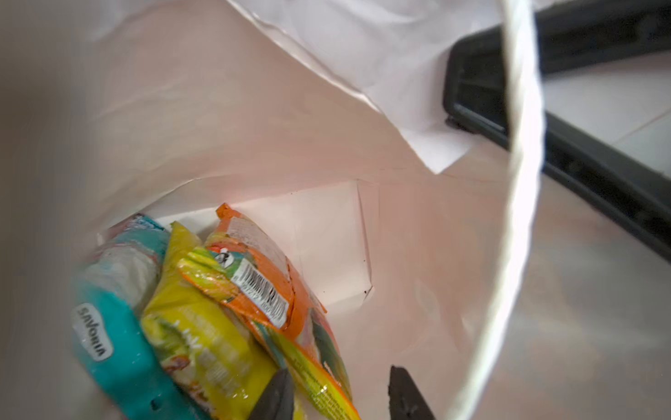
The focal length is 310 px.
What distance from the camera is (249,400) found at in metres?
0.148

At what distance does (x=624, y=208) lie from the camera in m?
0.061

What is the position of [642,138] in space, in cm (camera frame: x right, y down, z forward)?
(6.3, -1.4, 6.2)

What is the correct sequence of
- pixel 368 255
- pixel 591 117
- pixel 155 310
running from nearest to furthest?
1. pixel 591 117
2. pixel 155 310
3. pixel 368 255

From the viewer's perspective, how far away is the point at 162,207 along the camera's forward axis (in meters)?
0.225

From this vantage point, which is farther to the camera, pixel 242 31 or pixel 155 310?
pixel 155 310

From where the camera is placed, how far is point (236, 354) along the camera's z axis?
150 millimetres

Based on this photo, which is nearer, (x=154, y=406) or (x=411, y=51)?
(x=411, y=51)

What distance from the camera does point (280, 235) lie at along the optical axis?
0.291 m

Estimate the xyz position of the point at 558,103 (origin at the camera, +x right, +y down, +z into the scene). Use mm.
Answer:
(47, -21, 63)

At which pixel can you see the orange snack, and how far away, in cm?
(271, 286), 17.4 cm

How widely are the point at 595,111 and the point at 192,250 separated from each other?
0.544ft

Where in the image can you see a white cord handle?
(522, 163)

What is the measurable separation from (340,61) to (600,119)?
5.7cm

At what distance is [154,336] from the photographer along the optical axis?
0.140m

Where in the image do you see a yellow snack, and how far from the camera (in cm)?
(199, 342), 14.3 cm

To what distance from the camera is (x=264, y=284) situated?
0.170m

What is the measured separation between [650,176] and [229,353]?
0.527 feet

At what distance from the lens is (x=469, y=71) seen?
64 millimetres

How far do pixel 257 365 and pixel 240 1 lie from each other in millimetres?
148
